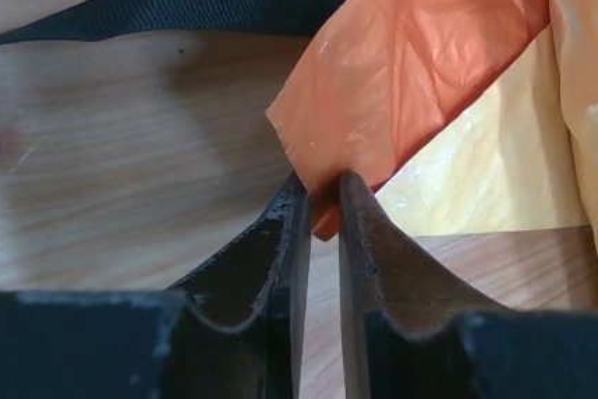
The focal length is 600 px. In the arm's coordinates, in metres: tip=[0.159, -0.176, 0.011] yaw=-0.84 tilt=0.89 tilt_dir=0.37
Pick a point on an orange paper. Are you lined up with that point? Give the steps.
Orange paper: at (443, 17)
Going straight down, the gripper lands at: (314, 181)
Error right in the image ≈ 0.031 m
Error up in the image ≈ 0.042 m
Image right, in the arm's axes = (cos(yaw), sin(yaw)) = (cos(-0.84), sin(-0.84)) = (0.667, -0.745)
Image up, in the arm's axes = (-sin(yaw), cos(yaw)) = (0.745, 0.667)
Move = error right × image right + error up × image up = 0.031 × (0.667, -0.745) + 0.042 × (0.745, 0.667) = (0.052, 0.005) m
Target = tip + move = (0.159, -0.176) + (0.052, 0.005) = (0.211, -0.171) m
Length of the move = √(0.052² + 0.005²) = 0.052 m
Lined up (within 0.02 m)? 0.052 ≥ 0.02, so no
